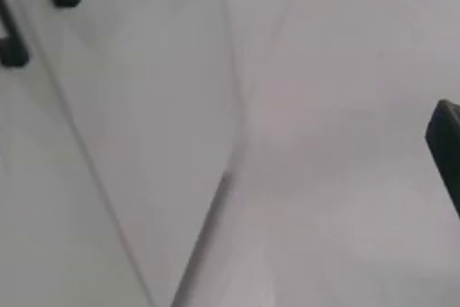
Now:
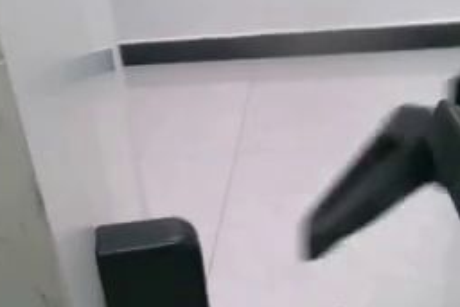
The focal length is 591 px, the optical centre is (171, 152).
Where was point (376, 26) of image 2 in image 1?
out of view
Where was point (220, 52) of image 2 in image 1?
out of view
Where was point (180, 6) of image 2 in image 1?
out of view
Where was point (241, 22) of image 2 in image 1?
out of view
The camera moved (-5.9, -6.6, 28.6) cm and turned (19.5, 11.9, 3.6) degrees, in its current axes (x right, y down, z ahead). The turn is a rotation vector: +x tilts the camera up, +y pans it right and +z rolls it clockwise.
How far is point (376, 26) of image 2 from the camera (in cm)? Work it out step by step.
Same point in image 1: out of view, so can't triangulate
Depth ≈ 156.6 cm
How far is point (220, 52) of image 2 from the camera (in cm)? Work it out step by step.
Same point in image 1: out of view, so can't triangulate
Depth ≈ 156.5 cm
